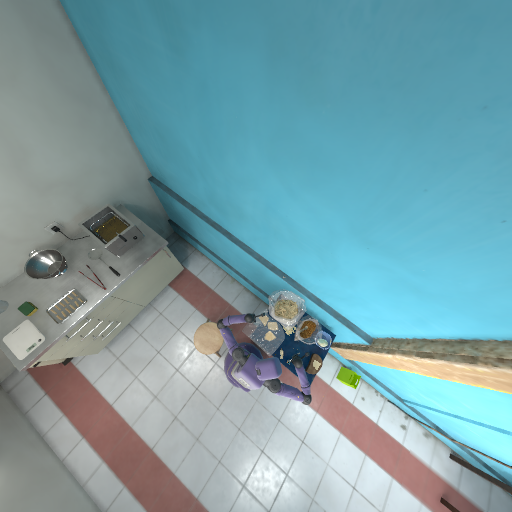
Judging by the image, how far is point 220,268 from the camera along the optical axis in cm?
256.2

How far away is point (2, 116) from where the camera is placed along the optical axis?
95.4cm

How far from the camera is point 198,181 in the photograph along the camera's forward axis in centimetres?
135.0

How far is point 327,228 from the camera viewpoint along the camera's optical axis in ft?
2.926

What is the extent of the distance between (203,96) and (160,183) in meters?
1.277

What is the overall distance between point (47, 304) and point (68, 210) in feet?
2.358

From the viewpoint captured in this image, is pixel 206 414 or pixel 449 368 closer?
pixel 449 368

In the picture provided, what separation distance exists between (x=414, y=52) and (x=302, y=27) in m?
0.261

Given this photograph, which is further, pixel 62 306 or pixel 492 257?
pixel 62 306

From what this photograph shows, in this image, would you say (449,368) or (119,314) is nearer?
(449,368)

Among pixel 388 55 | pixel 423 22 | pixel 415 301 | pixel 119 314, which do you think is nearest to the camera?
pixel 423 22

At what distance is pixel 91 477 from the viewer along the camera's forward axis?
168.5cm

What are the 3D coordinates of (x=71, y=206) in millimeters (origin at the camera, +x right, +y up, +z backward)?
(-1429, 383, -1450)

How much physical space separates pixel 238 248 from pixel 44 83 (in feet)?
4.787

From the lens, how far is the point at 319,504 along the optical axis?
1756mm

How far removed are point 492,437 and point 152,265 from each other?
2.894 m

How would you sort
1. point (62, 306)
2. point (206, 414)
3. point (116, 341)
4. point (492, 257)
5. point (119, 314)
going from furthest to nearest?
1. point (116, 341)
2. point (206, 414)
3. point (119, 314)
4. point (62, 306)
5. point (492, 257)

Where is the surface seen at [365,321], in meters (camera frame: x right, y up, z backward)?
(0.779, -0.466, -1.331)

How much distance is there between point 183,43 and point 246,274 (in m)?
1.769

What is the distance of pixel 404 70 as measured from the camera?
40.3 cm

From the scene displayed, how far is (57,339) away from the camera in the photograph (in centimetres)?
131.3

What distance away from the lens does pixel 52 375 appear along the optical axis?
194.1cm

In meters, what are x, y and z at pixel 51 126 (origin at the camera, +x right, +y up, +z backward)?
(-1.215, 0.769, -1.112)
